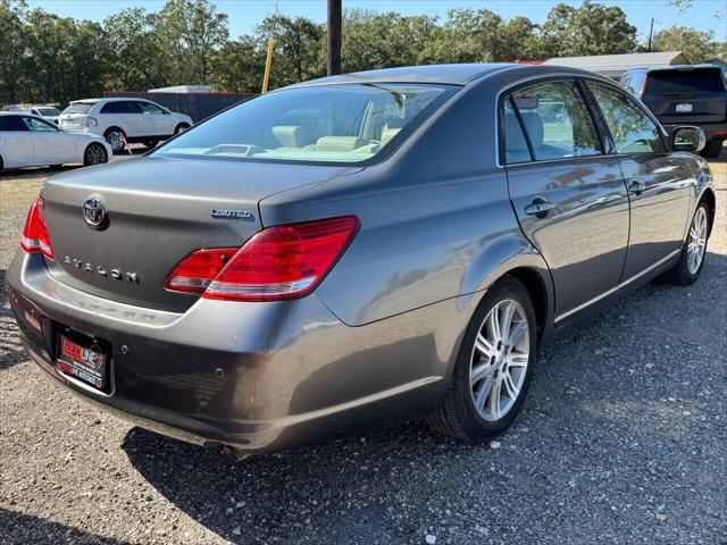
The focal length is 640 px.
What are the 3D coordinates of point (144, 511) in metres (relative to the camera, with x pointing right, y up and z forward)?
(-0.82, -0.90, 2.39)

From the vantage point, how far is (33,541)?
2225 mm

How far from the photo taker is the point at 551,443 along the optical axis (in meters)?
2.84

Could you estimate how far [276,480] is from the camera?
2.58m

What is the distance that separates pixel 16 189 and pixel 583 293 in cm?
1109

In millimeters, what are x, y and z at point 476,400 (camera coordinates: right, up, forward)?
(489, -553, 2750)

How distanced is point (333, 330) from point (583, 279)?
180 centimetres

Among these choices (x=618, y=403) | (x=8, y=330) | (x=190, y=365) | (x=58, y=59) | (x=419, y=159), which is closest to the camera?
(x=190, y=365)

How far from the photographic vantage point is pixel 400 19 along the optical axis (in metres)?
69.4

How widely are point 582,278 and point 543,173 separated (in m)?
0.66

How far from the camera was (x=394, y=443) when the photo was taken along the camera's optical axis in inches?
112

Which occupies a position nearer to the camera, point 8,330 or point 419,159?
point 419,159

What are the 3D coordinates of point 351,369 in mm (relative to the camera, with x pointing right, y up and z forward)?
(-39, -321, 2104)

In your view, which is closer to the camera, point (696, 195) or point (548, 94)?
point (548, 94)

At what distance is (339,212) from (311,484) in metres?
1.17

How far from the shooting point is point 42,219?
8.65 ft

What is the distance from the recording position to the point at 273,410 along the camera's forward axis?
1983 mm

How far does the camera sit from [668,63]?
28.4 m

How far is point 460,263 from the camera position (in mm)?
2410

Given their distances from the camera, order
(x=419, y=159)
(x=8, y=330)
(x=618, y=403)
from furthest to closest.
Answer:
(x=8, y=330) > (x=618, y=403) > (x=419, y=159)

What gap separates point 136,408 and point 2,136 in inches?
544

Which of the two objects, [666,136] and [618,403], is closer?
[618,403]

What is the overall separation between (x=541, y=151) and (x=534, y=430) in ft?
4.37
